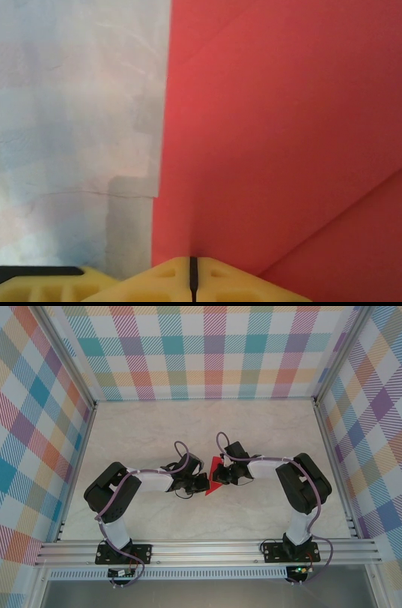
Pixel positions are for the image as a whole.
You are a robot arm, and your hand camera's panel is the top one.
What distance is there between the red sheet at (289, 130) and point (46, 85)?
10.8 cm

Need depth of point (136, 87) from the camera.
9.3 cm

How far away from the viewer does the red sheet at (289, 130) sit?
6.6 cm

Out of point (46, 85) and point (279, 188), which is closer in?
point (279, 188)

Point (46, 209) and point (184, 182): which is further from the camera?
point (46, 209)

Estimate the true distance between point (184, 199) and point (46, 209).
10.7 cm

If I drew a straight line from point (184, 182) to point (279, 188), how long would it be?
2.9 cm

